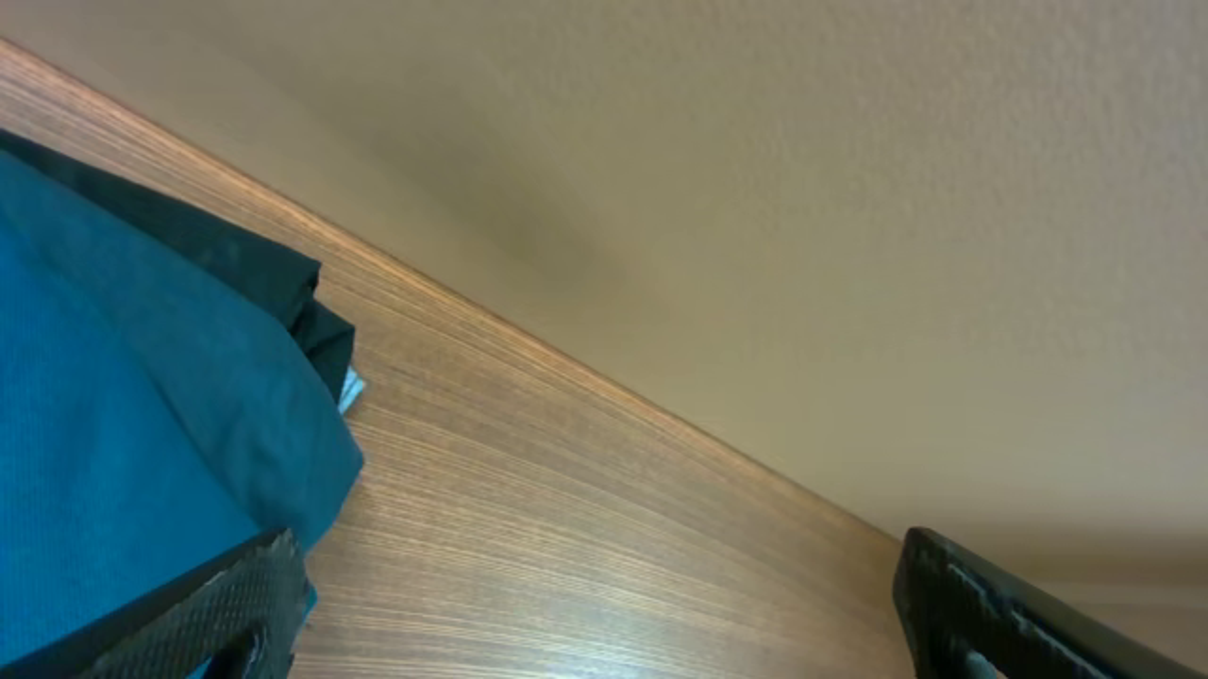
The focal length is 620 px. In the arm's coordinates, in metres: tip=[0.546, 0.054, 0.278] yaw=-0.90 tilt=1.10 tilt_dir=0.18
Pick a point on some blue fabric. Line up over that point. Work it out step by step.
Blue fabric: at (133, 415)
Where the gripper would land: (182, 601)
Offset right in the image: about -0.052 m
Offset up in the image: about 0.047 m
Image right, in the arm's axes = (cos(yaw), sin(yaw)) = (cos(-0.90), sin(-0.90)) = (0.622, -0.783)
Image up, in the arm's axes = (-sin(yaw), cos(yaw)) = (0.783, 0.622)
Move = offset right * image right + offset up * image up = -0.052 * (0.622, -0.783) + 0.047 * (0.783, 0.622) = (0.004, 0.070) m
Target = tip + move = (0.546, 0.054) + (0.004, 0.070) = (0.550, 0.124) m
Length of the move = sqrt(0.004^2 + 0.070^2) = 0.070 m
Lined up to begin with (within 0.02 m)? 0.070 >= 0.02, so no
